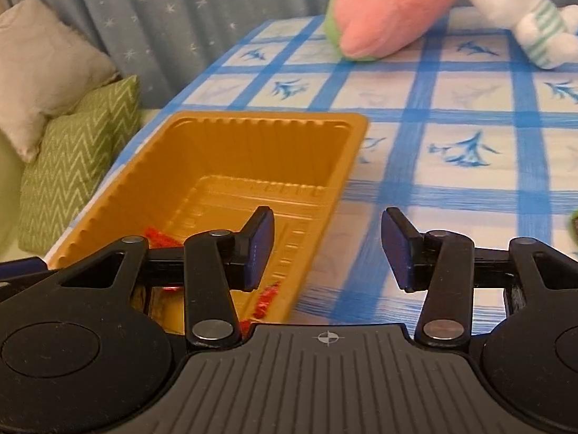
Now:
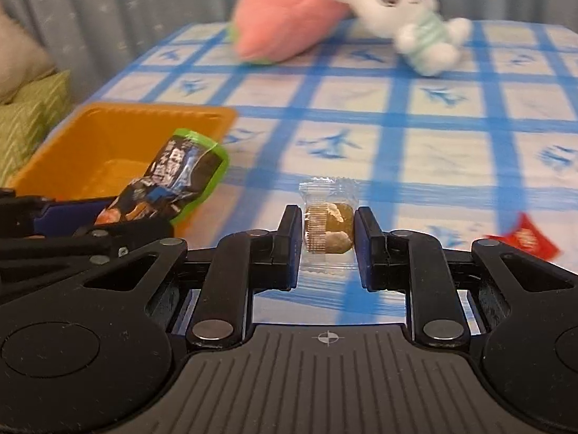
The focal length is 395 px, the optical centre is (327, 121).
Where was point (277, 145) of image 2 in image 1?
[406, 153]
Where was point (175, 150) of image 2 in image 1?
moved
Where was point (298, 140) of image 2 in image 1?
[430, 146]
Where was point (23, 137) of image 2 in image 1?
[90, 148]
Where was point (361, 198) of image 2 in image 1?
[510, 211]
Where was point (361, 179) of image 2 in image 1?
[509, 189]
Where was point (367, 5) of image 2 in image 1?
out of view
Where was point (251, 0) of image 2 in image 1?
out of view
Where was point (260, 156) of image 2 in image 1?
[389, 166]
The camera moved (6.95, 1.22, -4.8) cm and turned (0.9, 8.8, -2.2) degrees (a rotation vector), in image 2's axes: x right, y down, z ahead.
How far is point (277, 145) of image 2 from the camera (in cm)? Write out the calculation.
Match in image 1: (406, 153)
Lens distortion: small
Corrected for the turn = (406, 153) rotated by (-0.9, -8.8, 2.2) degrees = (343, 160)
Parallax in x = 343 - 277 = 66 px
Pixels from centre = 343 - 327 = 16 px
Depth = (focal length * move right - pixels from centre * move ahead) / parallax = (395 * 6.95 - 16 * (-4.8)) / 66 = (2745.25 - (-76.8)) / 66 = 2822.05 / 66 = 42.8 cm
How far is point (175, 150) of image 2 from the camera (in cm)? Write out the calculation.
Match in image 1: it moved, so can't triangulate
Estimated depth ≈ 21.9 cm
